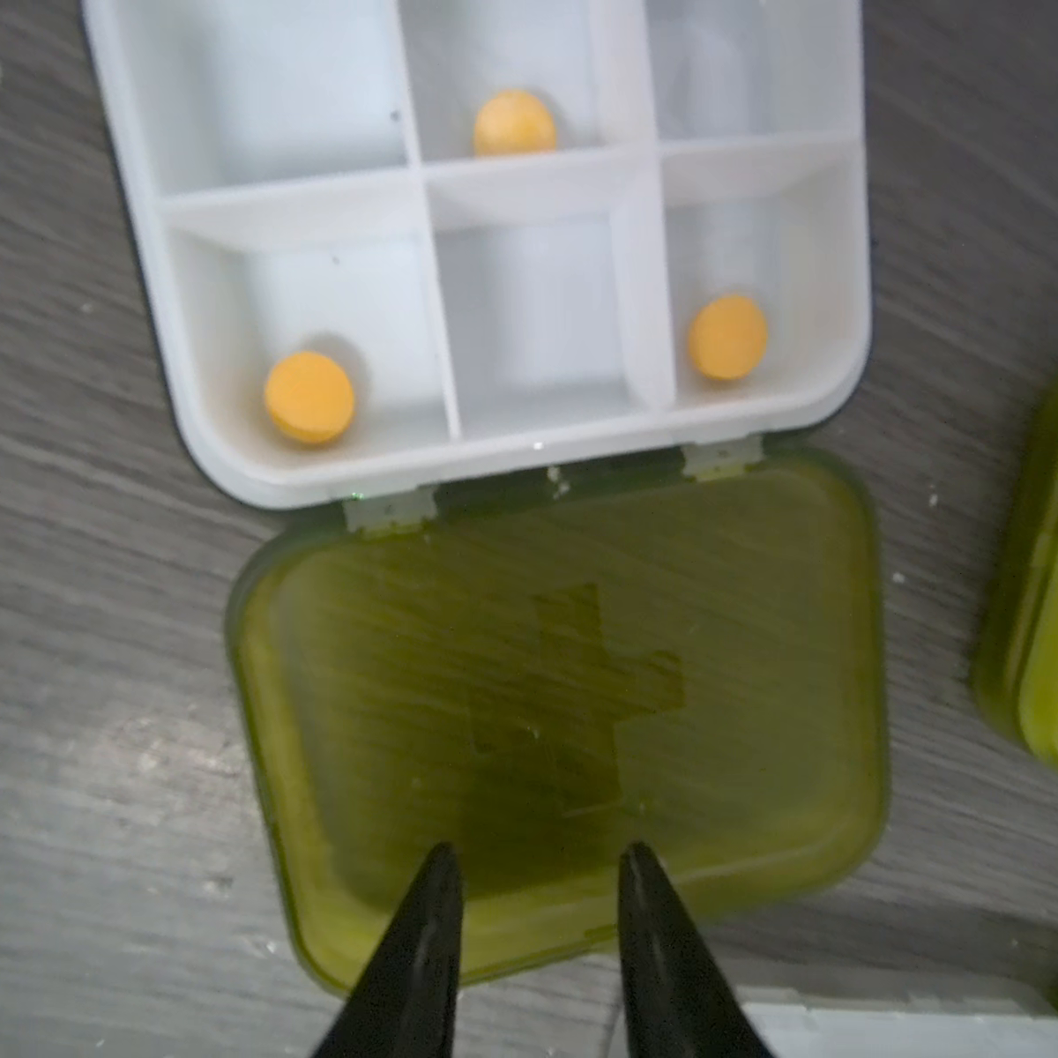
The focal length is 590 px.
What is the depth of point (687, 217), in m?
0.090
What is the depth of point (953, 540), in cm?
10.6
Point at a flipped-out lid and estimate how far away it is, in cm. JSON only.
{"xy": [579, 670], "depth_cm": 9.9}
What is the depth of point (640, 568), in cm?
9.7
